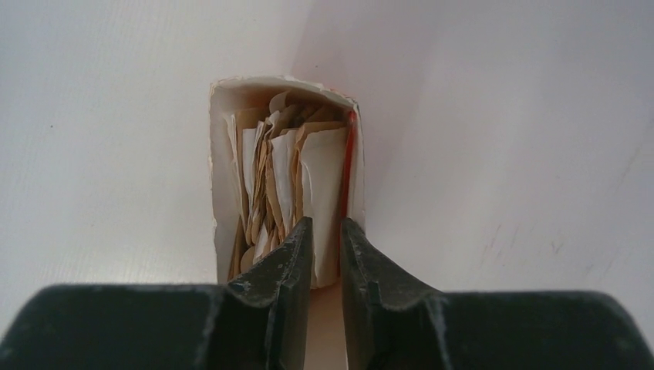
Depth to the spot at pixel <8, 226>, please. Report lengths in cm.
25.4 cm or so.
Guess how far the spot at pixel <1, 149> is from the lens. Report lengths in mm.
243 mm from the camera.
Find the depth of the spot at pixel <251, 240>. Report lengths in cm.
The camera is 14.6 cm from the spot at pixel <251, 240>.
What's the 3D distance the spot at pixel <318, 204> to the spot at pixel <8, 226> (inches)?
About 10.5 in.
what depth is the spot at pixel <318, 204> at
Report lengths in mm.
About 143 mm.
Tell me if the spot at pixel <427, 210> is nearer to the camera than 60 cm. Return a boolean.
True
